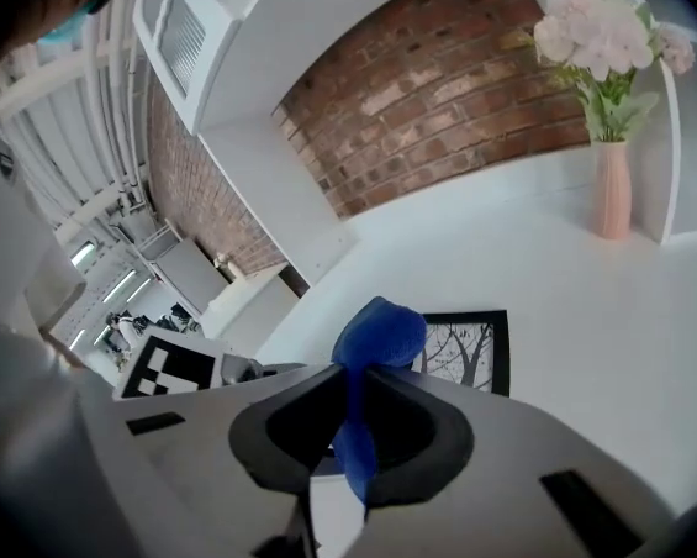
how far away is point (221, 151) from the camera in this shot
(Unit: mm) Answer: 349
point (517, 230) or point (387, 242) nearer to camera Answer: point (517, 230)
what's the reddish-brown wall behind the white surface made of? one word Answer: Brick
Tell me which of the spot near (378, 337) and point (215, 152) is more distant from the lens. Answer: point (215, 152)
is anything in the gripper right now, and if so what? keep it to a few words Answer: A soft-looking blue item
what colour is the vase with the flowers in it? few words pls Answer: Pink / peach
